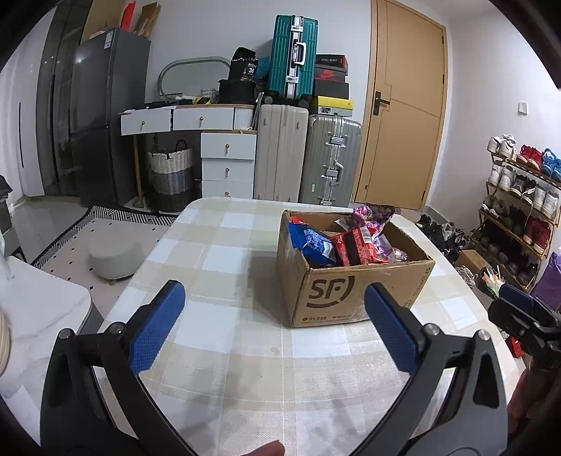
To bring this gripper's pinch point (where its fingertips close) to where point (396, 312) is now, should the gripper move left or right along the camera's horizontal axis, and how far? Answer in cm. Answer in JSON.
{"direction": "right", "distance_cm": 5.4}

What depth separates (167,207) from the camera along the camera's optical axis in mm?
1426

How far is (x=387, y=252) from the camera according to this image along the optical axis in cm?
26.7

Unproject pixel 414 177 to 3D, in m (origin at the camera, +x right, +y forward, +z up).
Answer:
(1.434, 1.852, 0.437)

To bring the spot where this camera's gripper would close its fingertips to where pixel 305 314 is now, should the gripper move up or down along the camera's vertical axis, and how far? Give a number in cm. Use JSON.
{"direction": "down", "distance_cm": 8.1}

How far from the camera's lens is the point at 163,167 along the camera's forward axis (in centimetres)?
128.5

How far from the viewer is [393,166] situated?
1.808 metres

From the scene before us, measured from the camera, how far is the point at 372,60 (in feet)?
4.449

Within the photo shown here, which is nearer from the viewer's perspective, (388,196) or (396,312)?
(396,312)

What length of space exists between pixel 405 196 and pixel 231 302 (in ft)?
7.282

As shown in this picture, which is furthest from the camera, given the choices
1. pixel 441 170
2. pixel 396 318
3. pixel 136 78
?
pixel 441 170

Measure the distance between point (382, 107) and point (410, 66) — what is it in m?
0.606

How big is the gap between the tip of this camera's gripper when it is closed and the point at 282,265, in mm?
207

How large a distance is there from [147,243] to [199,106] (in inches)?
34.62

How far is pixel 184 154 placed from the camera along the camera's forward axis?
52.42 inches

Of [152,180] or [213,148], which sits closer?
[213,148]

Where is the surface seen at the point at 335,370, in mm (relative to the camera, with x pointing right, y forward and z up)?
(73, 207, -182)

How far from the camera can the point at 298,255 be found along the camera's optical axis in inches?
9.88

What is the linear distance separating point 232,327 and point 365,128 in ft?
6.198

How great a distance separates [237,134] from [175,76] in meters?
0.923

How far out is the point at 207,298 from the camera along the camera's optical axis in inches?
11.65

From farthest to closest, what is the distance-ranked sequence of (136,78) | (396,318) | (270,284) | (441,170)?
(441,170)
(136,78)
(270,284)
(396,318)

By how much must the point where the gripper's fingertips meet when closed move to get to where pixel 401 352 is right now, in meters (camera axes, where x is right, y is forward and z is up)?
(0.052, -0.066, -0.020)

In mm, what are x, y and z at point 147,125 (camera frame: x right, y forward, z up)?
(-819, 1111, 606)

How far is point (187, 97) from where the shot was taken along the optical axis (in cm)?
122.8

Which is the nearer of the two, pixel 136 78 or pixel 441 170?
pixel 136 78

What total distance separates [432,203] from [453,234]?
2.395ft
